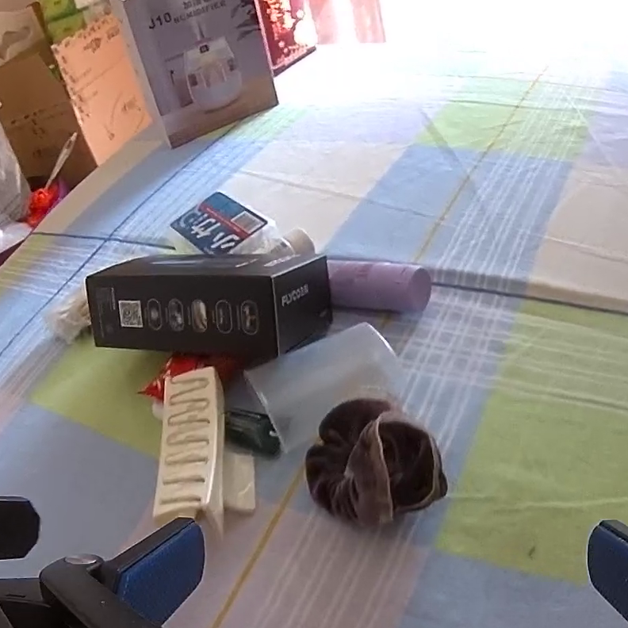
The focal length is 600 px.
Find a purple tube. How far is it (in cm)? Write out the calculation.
Location: (384, 286)
Endpoints: (376, 312), (381, 261)
Span in the image = √((381 - 376)² + (312 - 261)²) = 51 px
Real span ≈ 3.1 cm
Depth = focal length · real span / span in the image = 600 · 3.1 / 51 = 36.5 cm
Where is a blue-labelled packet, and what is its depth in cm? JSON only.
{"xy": [214, 224], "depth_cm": 40.4}
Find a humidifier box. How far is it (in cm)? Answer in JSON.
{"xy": [197, 48], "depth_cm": 50.8}
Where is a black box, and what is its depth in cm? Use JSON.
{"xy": [209, 307], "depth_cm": 29.5}
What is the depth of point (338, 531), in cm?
26.6
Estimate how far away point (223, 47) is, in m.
0.52
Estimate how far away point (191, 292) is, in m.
0.29
